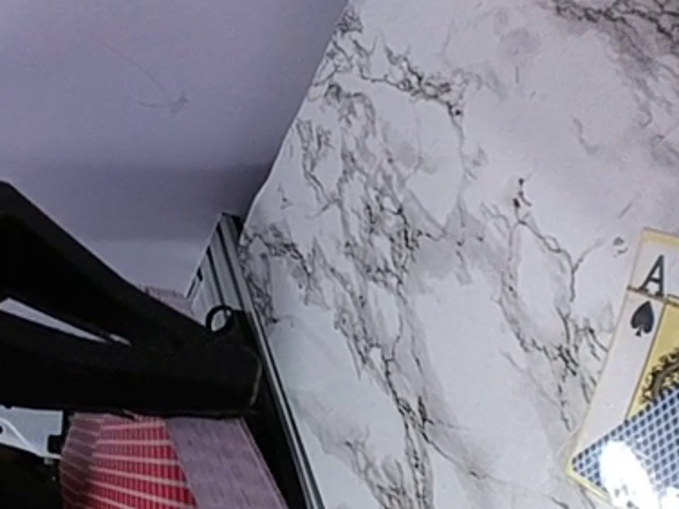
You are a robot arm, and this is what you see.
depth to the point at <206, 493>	3.3 in
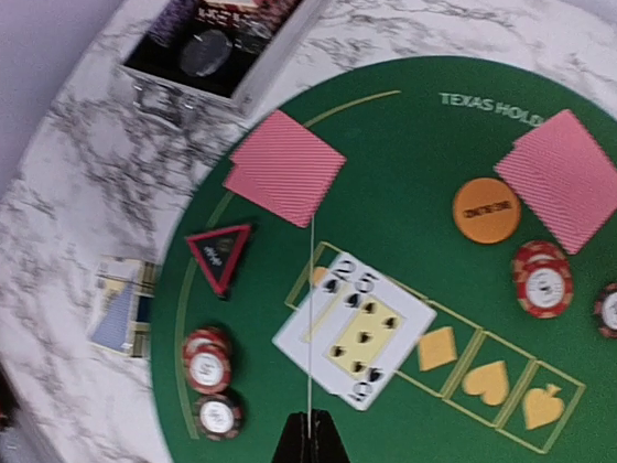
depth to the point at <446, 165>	10.8 in
